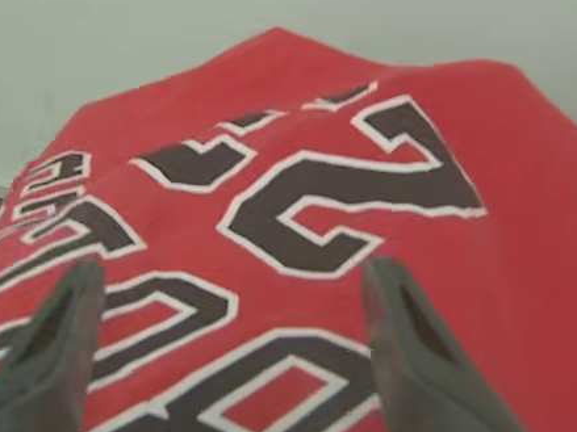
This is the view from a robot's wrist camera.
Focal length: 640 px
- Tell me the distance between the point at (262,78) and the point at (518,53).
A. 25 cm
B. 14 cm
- A
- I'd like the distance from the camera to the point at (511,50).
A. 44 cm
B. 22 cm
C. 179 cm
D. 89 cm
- A
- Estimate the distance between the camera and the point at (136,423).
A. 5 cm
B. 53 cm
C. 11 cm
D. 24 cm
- C
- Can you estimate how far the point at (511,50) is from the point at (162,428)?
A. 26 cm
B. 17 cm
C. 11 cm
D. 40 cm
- D
